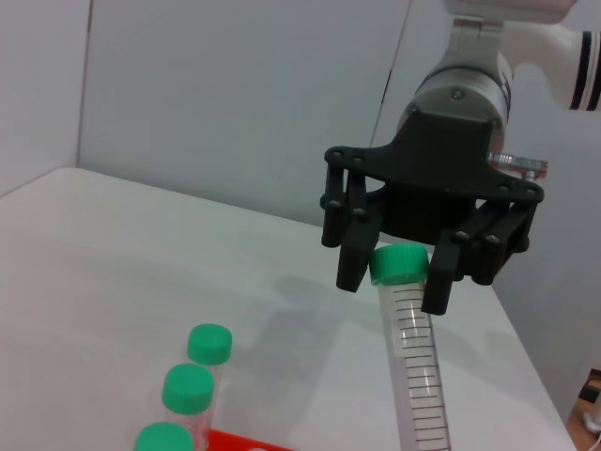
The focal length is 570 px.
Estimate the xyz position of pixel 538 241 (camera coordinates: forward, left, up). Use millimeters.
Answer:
(808, -342, -18)

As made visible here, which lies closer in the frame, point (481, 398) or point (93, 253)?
point (481, 398)

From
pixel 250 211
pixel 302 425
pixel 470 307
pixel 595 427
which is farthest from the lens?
pixel 595 427

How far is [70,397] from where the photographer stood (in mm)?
382

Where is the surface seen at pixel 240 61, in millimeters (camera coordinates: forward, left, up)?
(738, 69, 214)

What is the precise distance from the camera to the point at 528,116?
0.747m

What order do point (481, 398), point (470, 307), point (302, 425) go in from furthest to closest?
point (470, 307) > point (481, 398) > point (302, 425)

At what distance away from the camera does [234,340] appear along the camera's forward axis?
0.488 metres

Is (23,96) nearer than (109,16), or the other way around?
(23,96)

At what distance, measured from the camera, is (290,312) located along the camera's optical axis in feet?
1.818

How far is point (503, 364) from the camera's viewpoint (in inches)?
22.01

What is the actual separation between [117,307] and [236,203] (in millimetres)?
341

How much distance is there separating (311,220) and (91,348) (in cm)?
43.1

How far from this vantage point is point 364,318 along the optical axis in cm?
57.7

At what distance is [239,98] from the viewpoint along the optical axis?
0.755 m

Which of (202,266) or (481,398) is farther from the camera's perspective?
(202,266)

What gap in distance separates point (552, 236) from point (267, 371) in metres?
0.525

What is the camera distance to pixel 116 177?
2.640ft

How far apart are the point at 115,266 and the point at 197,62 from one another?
31.3cm

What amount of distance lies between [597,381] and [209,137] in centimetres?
159.2

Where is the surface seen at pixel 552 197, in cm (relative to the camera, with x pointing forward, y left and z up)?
(78.5, -35.1, 4.1)

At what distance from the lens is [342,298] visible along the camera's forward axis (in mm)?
608

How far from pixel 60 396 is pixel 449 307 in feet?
1.395
